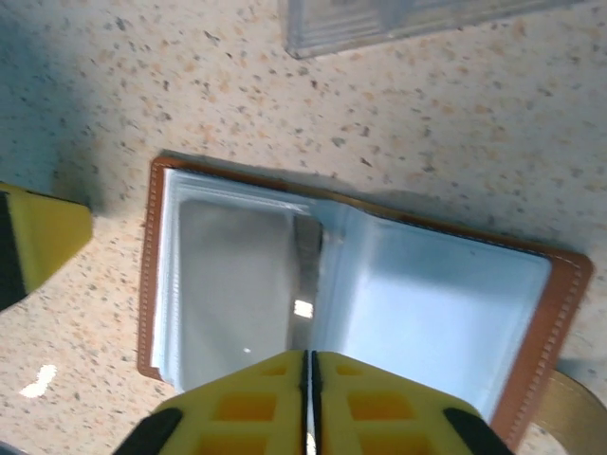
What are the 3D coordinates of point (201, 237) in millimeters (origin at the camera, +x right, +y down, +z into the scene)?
(-39, 2, 140)

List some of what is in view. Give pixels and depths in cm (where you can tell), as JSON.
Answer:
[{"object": "pale grey card", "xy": [237, 275], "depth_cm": 13.9}, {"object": "clear tray", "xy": [398, 19]}, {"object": "card holder", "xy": [427, 313], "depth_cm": 12.5}]

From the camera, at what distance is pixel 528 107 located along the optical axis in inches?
4.34

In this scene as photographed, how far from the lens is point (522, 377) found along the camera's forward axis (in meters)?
0.125

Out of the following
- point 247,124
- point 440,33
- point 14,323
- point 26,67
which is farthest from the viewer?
point 14,323

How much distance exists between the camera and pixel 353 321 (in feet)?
0.438

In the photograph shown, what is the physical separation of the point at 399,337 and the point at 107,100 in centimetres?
14.9

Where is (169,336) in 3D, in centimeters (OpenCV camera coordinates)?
(-5.8, 4.5, 15.8)

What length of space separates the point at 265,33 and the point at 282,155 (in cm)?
4.2

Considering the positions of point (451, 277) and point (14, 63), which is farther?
point (14, 63)

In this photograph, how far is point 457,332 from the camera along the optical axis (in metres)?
0.125

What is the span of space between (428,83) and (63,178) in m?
0.162

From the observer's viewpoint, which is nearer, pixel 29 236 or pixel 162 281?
pixel 29 236

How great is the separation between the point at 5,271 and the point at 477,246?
6.01 inches

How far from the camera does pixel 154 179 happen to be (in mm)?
154

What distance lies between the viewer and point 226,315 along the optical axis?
0.473ft

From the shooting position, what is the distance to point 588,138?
0.108 meters

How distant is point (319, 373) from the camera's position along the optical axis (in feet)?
0.252
